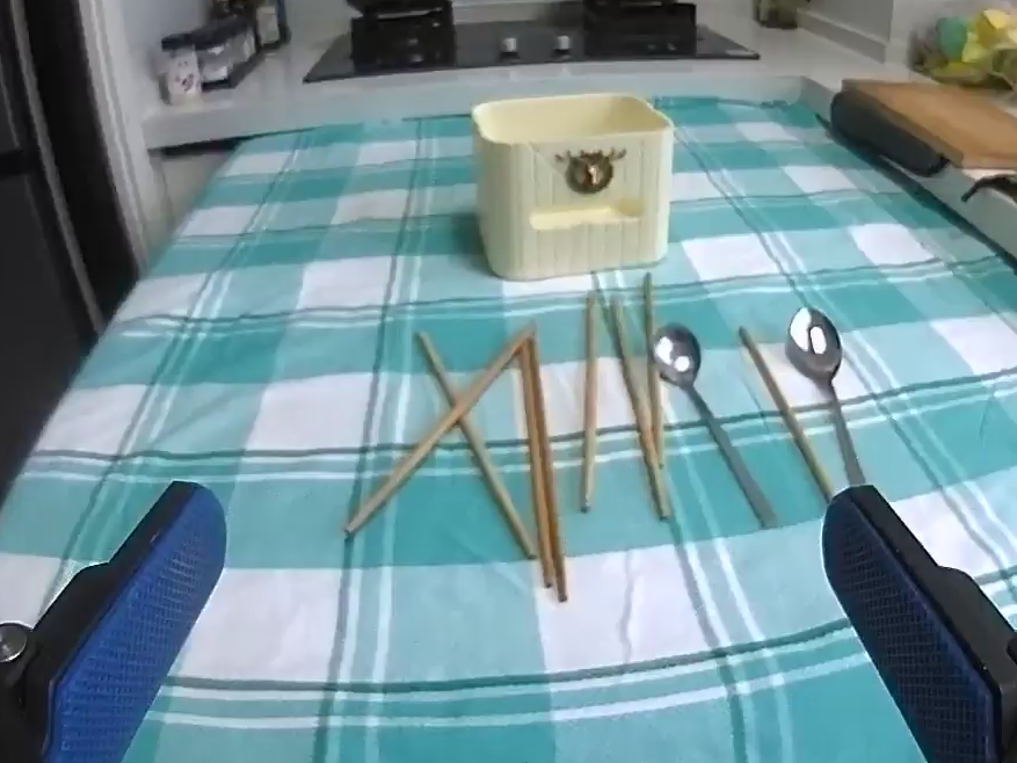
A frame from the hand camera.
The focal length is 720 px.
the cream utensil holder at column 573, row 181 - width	6.4 in
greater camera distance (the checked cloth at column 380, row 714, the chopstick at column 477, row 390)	The chopstick
